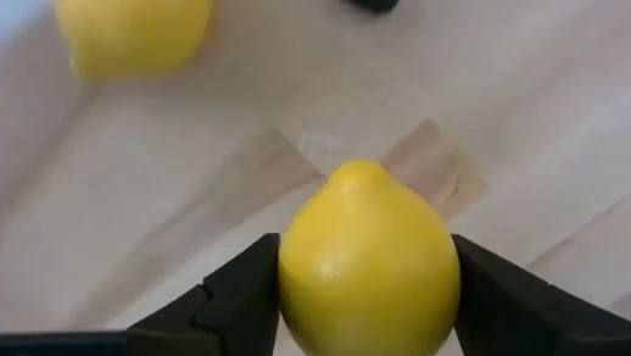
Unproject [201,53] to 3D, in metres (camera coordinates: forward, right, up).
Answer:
(0.180, -0.051, 0.056)

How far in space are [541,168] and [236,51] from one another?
16.4 centimetres

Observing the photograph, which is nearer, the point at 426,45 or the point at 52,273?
the point at 426,45

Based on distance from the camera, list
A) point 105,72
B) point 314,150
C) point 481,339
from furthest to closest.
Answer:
point 314,150 → point 105,72 → point 481,339

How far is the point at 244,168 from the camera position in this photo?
0.656ft

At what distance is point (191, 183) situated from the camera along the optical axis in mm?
203

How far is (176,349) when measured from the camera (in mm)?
47

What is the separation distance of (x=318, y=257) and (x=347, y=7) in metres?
0.13

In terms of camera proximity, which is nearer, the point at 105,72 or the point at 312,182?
the point at 105,72

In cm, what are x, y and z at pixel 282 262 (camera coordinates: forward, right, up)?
(9.1, -0.8, -2.0)

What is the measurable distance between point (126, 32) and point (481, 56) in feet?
0.49

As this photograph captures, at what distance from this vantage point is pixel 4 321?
231mm

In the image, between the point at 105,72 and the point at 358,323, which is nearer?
the point at 358,323

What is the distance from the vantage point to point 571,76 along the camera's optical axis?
18.6cm

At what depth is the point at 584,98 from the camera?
189mm

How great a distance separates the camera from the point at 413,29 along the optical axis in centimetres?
17.8

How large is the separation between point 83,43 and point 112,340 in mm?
145

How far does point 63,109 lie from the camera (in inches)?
7.41

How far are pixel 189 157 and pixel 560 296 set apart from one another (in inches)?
6.71

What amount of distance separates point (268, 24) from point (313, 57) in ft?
0.08

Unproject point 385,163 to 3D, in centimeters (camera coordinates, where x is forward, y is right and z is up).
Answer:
(20.0, 3.6, 0.7)

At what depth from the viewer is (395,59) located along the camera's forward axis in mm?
182

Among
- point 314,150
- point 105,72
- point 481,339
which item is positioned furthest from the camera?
point 314,150
